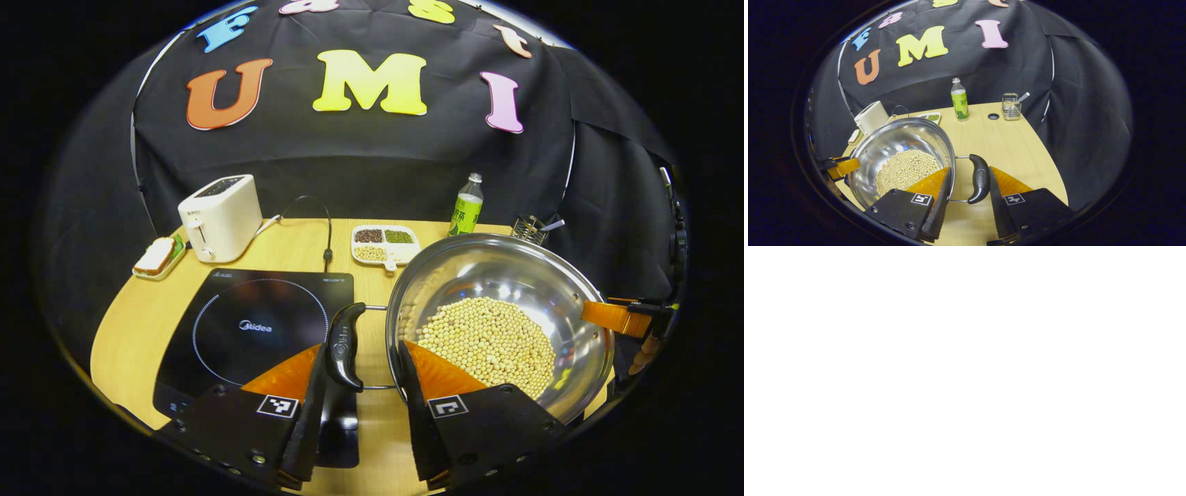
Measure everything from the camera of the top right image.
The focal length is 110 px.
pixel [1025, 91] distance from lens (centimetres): 68.2
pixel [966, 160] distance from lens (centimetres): 32.4
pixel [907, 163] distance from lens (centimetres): 20.8
